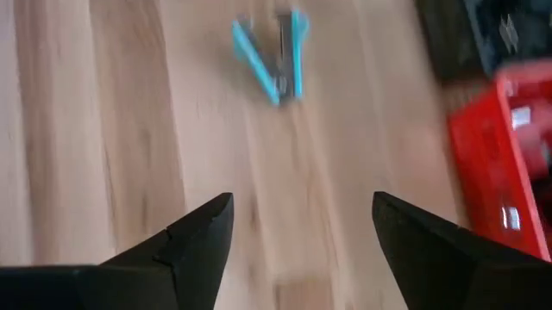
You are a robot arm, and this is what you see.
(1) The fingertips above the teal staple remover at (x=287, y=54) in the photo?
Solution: no
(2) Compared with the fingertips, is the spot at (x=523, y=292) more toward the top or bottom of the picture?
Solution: bottom
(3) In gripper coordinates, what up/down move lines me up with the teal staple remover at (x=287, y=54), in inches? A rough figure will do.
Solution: 2 up
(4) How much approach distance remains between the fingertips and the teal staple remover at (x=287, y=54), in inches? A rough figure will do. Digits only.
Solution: 4
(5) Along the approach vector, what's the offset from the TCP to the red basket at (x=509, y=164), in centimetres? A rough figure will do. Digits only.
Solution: 4
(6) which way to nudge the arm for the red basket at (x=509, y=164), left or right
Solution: right
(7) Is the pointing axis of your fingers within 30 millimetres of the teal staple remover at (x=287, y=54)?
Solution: no
